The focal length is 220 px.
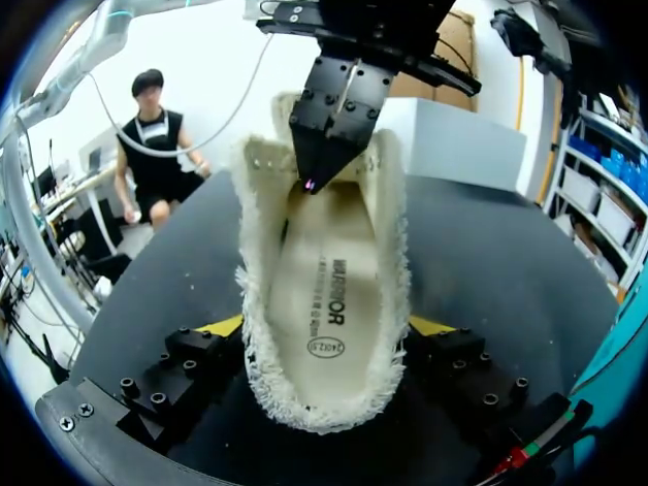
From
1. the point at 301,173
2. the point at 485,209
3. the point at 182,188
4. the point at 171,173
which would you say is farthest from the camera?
the point at 182,188

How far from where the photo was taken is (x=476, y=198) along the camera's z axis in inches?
11.68

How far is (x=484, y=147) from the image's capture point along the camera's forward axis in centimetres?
30.6

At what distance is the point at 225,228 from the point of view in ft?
0.72

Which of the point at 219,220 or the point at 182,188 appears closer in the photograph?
the point at 219,220

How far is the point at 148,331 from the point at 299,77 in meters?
1.56

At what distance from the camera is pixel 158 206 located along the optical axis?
0.89 metres

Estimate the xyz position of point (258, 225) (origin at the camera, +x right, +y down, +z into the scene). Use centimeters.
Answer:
(-3.2, -0.9, 10.3)

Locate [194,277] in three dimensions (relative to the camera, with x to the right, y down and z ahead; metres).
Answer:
(-0.108, 0.029, 0.159)

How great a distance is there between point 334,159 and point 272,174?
0.05 meters

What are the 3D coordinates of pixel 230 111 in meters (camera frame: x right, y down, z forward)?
(-0.682, -0.951, 1.282)

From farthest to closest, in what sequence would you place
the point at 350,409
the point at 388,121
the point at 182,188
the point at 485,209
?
the point at 182,188 > the point at 388,121 > the point at 485,209 > the point at 350,409

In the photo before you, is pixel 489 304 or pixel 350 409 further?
pixel 489 304

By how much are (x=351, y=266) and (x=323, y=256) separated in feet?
0.07

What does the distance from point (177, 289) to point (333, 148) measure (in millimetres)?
157

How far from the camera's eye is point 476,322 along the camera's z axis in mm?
121

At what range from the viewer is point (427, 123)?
298 millimetres

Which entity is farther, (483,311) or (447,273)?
(447,273)

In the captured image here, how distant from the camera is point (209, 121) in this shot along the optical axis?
1.31 m

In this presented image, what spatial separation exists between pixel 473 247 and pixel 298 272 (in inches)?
7.12

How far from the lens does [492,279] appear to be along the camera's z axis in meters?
0.15

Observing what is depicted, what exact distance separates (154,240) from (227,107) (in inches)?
60.13

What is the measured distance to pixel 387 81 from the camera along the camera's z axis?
0.09 meters
